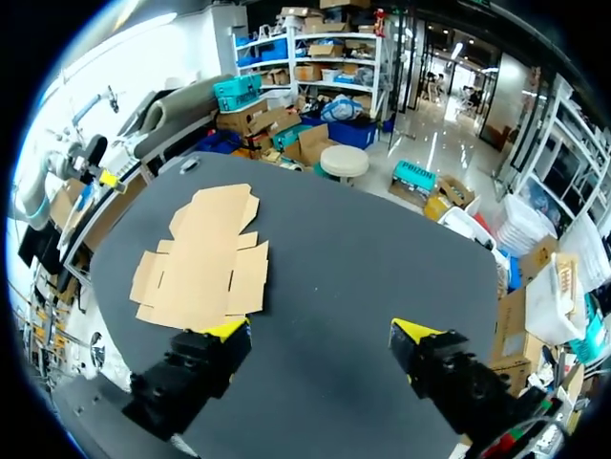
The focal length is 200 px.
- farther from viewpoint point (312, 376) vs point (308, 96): point (308, 96)
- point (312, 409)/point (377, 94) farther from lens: point (377, 94)
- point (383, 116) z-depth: 2.07 meters
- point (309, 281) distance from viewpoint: 0.35 meters
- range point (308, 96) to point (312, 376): 2.90 meters
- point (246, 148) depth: 1.70 meters
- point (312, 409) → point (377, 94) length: 2.59 meters
